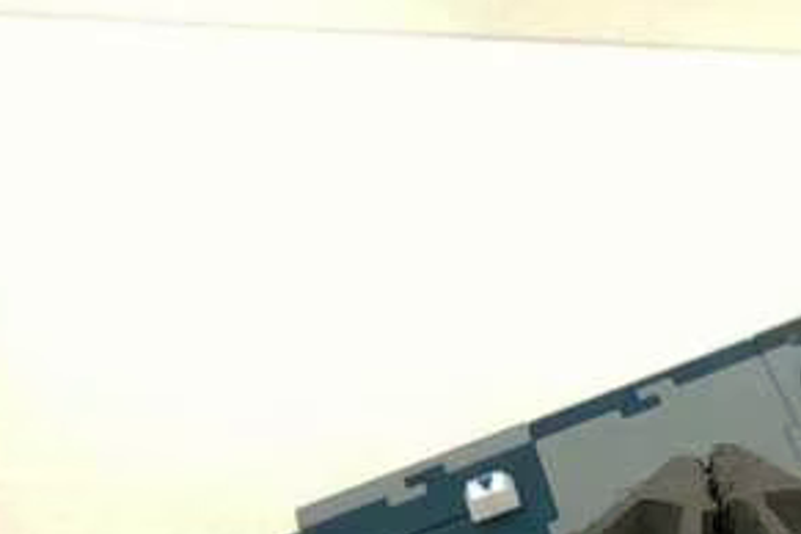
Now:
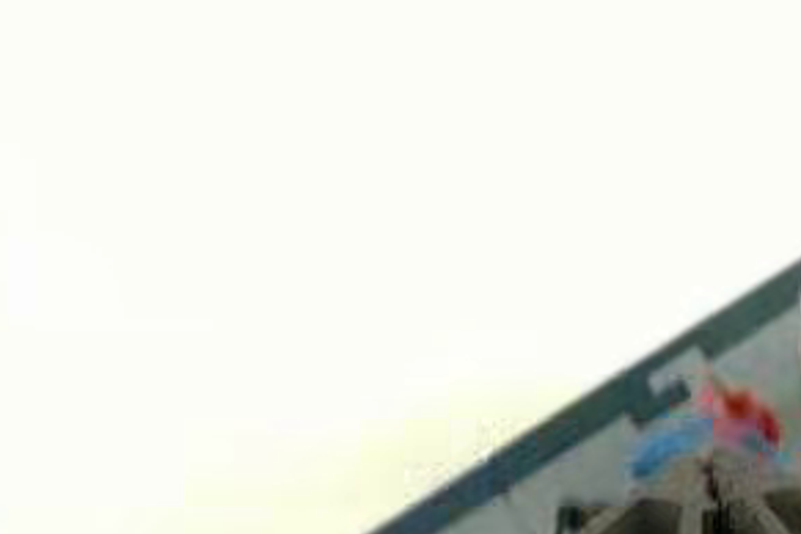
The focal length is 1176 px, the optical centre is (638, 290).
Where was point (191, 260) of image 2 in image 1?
[530, 273]
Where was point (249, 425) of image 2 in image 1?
[554, 374]
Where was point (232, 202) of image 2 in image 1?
[565, 244]
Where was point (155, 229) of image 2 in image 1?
[508, 253]
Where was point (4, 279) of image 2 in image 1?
[397, 269]
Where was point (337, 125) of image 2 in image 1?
[645, 208]
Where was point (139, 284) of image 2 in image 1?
[491, 284]
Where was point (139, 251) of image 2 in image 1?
[494, 265]
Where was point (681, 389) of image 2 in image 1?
out of view
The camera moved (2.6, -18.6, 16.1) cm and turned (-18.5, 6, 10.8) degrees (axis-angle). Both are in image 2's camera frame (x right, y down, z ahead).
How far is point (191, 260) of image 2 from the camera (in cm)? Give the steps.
Match in image 1: (530, 273)
Lens distortion: small
Corrected for the turn = (530, 273) rotated by (18.5, -6, -10.8) degrees = (355, -89)
Parallax in y = -89 − 260 = -349 px
Pixels from centre = -89 − 290 = -379 px
Depth = (focal length × move down − pixels from centre × move ahead) / parallax = (1176 × (-18.6) − (-379) × 16.1) / (-349) = (-21873.6 − (-6101.9)) / (-349) = -15771.7 / (-349) = 45.2 cm
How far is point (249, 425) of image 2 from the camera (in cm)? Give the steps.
Match in image 1: (554, 374)
Lens distortion: small
Corrected for the turn = (554, 374) rotated by (18.5, -6, -10.8) degrees = (406, 16)
Parallax in y = 16 − 425 = -409 px
Pixels from centre = 16 − 290 = -274 px
Depth = (focal length × move down − pixels from centre × move ahead) / parallax = (1176 × (-18.6) − (-274) × 16.1) / (-409) = (-21873.6 − (-4411.4)) / (-409) = -17462.2 / (-409) = 42.7 cm
